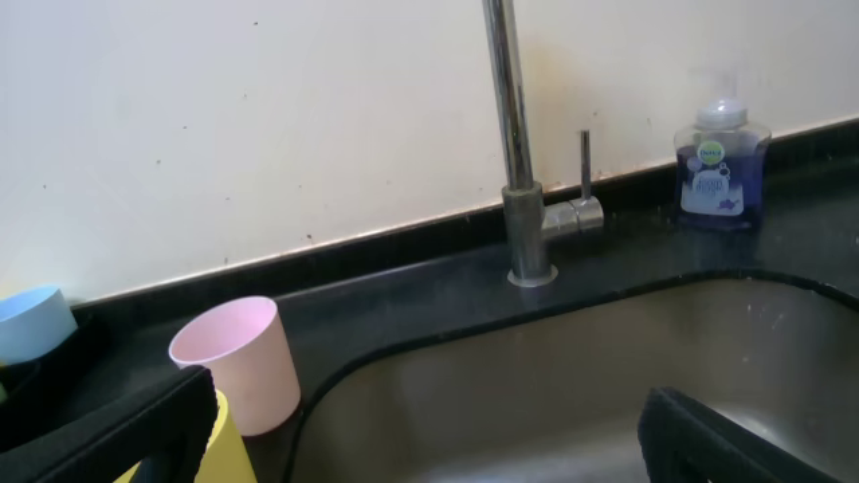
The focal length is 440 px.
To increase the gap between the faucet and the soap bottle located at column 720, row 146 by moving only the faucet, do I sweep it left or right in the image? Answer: Left.
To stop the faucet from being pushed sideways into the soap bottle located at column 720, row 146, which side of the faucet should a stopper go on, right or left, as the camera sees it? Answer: Right.
